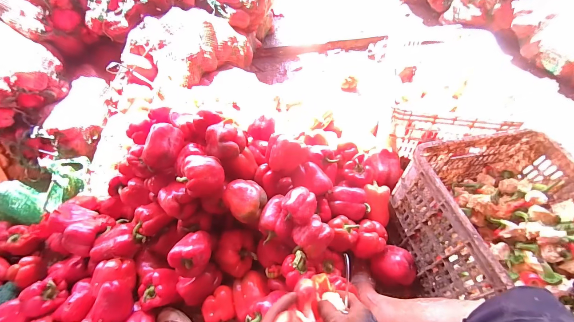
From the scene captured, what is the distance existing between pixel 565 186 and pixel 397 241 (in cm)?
38.9

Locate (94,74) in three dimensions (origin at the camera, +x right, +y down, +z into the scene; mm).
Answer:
(-811, -364, 1093)

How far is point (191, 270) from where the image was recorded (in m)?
0.617

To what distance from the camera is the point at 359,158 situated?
0.748 meters

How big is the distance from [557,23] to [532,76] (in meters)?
0.225

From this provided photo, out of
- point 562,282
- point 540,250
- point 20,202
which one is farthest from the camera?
point 20,202

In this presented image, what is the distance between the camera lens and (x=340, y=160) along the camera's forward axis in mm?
812

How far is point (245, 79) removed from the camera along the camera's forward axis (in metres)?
1.156

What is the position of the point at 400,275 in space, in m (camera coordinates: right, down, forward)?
(0.272, 0.274, 0.621)

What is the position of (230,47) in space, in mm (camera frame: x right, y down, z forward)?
(-250, -502, 1147)

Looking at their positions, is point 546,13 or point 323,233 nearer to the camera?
point 323,233

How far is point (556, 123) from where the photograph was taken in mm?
1184

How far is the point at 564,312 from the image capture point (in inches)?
12.21

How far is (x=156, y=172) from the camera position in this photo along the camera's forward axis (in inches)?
27.51

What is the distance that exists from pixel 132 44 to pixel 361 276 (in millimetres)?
1093

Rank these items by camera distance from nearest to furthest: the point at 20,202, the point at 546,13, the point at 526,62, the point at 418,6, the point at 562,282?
the point at 562,282
the point at 20,202
the point at 546,13
the point at 526,62
the point at 418,6

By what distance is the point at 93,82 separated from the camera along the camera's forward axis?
103.2 centimetres

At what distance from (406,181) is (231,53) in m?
0.924

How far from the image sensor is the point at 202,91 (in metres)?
0.965

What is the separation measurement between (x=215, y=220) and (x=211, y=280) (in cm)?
15.8

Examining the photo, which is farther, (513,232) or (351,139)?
(351,139)

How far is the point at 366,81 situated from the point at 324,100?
10.58 inches

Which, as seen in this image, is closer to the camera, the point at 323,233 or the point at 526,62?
the point at 323,233
